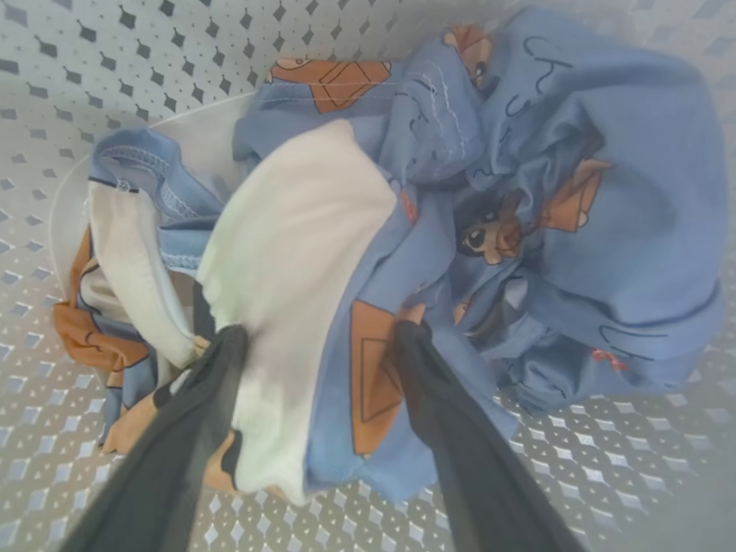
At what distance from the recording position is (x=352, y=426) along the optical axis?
98 mm

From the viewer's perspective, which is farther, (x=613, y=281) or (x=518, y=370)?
(x=518, y=370)

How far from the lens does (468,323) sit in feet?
0.61

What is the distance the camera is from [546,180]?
0.14 m

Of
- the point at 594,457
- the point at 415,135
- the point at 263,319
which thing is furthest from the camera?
the point at 594,457

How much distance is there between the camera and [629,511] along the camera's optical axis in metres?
0.15

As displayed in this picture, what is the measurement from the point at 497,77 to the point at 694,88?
59 millimetres

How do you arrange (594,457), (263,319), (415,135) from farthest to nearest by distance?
(594,457) → (415,135) → (263,319)

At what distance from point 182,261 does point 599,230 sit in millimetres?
155

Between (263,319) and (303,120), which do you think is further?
(303,120)

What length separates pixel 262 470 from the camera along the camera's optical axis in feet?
0.33

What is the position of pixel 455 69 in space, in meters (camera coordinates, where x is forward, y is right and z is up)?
(0.144, 0.033, 0.078)

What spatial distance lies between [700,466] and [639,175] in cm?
12.3

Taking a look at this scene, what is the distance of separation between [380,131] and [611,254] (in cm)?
8.5

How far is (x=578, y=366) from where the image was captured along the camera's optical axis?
171 mm

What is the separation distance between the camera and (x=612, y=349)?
13.6 cm

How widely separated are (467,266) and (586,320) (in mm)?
55

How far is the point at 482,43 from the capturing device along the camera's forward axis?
0.491ft

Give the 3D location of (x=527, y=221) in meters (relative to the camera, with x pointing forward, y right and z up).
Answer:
(0.153, 0.061, 0.021)

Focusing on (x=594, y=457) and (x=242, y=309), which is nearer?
(x=242, y=309)

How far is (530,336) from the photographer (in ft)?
0.59

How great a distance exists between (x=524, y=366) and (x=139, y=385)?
17.9cm

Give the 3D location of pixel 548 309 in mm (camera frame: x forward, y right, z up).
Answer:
(151, 68, -13)
